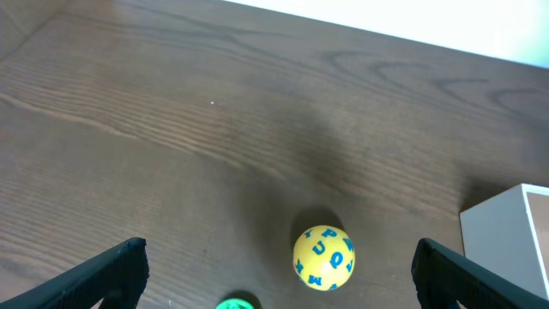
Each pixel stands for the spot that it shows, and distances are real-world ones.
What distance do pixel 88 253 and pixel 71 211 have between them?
0.062 metres

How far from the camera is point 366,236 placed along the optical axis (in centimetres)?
34.5

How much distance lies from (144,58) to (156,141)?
0.174 m

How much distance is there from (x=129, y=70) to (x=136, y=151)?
0.162m

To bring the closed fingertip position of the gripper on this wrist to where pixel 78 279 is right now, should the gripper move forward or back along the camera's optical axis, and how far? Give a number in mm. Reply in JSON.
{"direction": "back", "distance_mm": 28}

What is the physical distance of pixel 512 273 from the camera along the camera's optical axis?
26.4 centimetres

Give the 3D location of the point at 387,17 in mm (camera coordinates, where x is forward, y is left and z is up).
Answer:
(499, -200, 248)

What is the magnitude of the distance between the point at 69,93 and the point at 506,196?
602mm

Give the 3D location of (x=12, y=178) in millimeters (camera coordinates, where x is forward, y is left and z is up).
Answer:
(363, 348, -30)

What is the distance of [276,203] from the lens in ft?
1.183

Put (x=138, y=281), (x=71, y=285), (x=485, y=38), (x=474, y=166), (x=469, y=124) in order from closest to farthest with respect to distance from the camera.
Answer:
1. (x=71, y=285)
2. (x=138, y=281)
3. (x=474, y=166)
4. (x=469, y=124)
5. (x=485, y=38)

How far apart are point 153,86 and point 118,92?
5.3cm

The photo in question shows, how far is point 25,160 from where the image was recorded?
37.7cm

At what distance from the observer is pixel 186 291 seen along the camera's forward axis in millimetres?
308

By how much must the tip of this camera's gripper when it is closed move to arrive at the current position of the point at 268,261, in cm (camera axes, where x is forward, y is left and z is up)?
(23.1, 0.9, -9.1)

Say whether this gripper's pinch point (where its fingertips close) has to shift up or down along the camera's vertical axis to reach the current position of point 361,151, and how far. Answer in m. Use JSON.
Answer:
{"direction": "up", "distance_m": 0.039}

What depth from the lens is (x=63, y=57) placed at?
0.472m

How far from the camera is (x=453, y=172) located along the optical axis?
39.2 cm

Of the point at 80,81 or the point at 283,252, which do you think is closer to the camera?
the point at 283,252

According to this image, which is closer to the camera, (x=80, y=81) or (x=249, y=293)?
(x=249, y=293)

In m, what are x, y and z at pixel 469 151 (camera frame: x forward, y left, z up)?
(0.410, -0.287, 0.006)

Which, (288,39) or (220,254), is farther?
(288,39)

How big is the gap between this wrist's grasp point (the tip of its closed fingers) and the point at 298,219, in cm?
26.2

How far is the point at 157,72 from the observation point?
1.517 feet

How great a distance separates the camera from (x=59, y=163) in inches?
14.79

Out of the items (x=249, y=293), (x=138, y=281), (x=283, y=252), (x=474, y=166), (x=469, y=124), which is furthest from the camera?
(x=469, y=124)

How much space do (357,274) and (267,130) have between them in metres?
0.226
